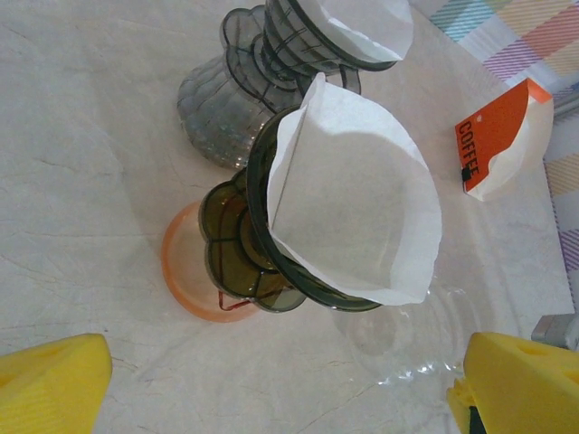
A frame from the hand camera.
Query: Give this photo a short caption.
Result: Paper filters set in two translucent drippers
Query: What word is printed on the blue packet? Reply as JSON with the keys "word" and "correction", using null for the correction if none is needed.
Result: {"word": "COFFEE", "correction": "The packet is orange, not blue."}
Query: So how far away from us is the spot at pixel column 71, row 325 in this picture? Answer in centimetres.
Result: 23.6 cm
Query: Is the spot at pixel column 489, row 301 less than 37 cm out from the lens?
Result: No
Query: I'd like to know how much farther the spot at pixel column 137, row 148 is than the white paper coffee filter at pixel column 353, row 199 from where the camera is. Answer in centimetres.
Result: 8.5 cm
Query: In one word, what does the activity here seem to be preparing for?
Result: Brewing
